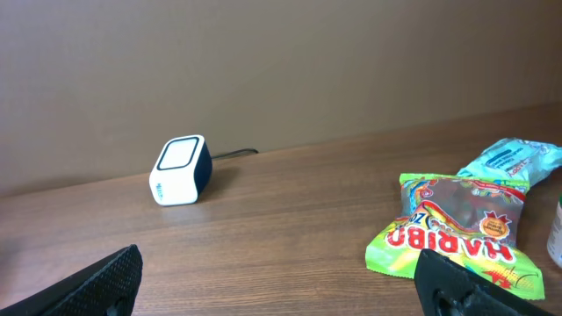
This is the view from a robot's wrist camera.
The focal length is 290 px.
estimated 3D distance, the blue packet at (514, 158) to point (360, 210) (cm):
20.5
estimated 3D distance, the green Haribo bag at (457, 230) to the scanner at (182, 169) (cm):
41.6
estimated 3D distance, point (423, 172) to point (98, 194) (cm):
66.8
